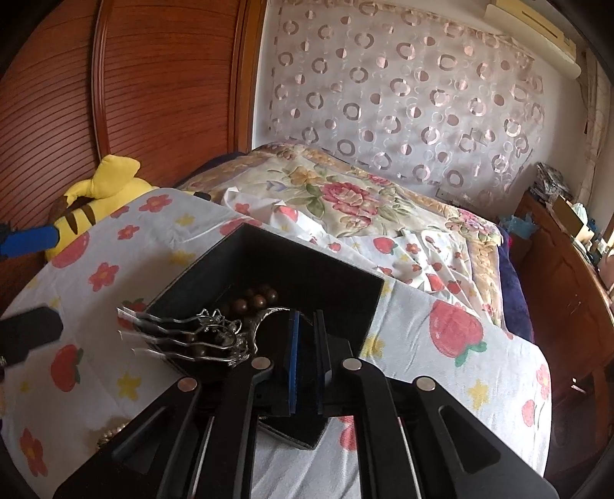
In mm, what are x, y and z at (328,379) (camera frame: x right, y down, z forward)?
(8, 41, 74)

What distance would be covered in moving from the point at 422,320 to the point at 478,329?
79 millimetres

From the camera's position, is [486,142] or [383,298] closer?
[383,298]

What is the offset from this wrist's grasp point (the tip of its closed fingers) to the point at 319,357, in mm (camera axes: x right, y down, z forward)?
(4, 0, -46)

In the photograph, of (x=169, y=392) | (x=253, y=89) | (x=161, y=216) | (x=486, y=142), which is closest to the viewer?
(x=169, y=392)

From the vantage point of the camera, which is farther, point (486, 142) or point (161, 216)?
point (486, 142)

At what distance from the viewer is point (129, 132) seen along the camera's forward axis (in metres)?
0.561

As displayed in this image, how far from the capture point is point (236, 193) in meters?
0.723

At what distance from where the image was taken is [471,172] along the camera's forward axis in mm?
1431

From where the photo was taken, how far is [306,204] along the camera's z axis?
0.856 meters

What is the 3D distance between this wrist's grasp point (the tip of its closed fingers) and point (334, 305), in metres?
0.063

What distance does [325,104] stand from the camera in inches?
64.20

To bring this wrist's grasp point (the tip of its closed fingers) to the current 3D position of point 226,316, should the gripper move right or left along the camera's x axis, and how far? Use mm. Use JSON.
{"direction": "left", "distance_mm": 63}

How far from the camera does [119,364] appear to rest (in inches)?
5.37

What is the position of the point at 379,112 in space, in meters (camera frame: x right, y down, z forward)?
(0.564, -1.124, 1.504)

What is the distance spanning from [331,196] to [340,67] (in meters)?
1.325

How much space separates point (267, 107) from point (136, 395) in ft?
7.381

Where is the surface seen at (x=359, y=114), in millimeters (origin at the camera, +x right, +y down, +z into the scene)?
(422, -1136, 1573)

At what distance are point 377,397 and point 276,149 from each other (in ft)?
4.165

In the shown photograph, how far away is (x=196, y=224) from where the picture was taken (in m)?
0.280

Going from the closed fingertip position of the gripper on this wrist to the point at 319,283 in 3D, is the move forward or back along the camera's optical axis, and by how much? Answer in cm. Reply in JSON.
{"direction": "forward", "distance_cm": 5.8}

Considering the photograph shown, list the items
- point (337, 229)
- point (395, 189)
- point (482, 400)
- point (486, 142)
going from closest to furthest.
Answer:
point (482, 400) < point (337, 229) < point (395, 189) < point (486, 142)

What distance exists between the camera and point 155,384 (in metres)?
0.136

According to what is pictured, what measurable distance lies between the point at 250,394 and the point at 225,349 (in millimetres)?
97

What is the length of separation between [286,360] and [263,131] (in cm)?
229.7

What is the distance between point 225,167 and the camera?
0.949 m

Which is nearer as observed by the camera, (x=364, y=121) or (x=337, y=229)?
(x=337, y=229)
